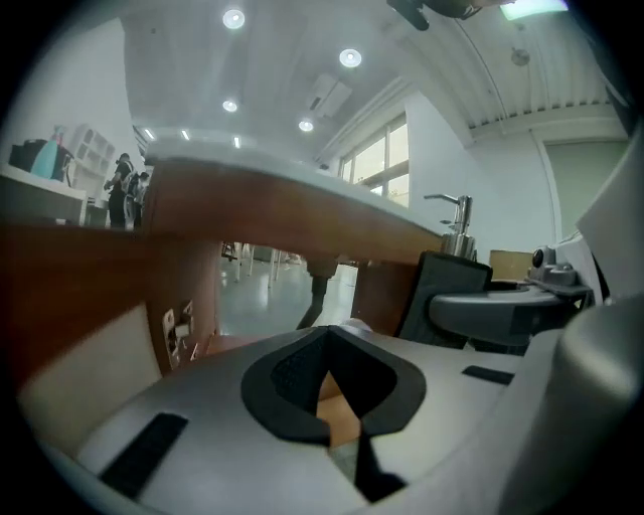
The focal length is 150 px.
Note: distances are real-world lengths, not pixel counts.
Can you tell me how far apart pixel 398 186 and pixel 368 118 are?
2560 mm

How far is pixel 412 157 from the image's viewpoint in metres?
2.55

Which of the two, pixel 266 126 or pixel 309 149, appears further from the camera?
pixel 309 149

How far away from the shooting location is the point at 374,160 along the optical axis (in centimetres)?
404.3

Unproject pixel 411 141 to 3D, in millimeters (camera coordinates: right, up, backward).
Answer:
(1877, 2446, -2538)

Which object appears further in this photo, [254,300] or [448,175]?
[448,175]

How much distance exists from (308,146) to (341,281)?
6426 millimetres

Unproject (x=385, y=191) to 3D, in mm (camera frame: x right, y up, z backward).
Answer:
(1605, 1636, -3583)

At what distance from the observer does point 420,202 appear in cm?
243.8

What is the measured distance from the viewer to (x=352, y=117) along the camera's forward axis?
375.3 cm

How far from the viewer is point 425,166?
2.31m

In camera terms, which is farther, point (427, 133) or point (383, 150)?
point (383, 150)

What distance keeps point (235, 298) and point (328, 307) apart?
0.68 metres

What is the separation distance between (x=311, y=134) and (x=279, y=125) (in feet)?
4.50

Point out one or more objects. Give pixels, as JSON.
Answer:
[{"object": "dispenser", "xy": [460, 243]}]

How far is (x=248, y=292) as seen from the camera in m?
1.10

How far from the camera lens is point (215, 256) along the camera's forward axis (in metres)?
0.38

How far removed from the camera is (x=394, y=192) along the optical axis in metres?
3.35
